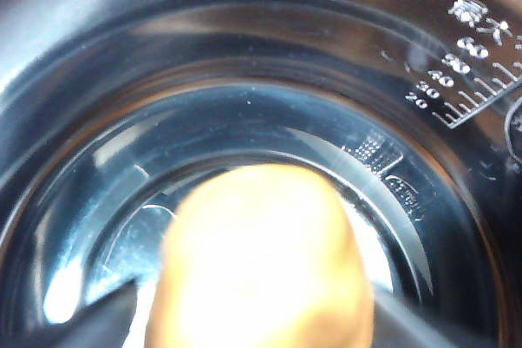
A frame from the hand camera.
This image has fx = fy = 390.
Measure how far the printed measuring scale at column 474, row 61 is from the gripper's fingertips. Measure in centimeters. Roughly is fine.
Roughly 9cm
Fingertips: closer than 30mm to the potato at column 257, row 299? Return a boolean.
False
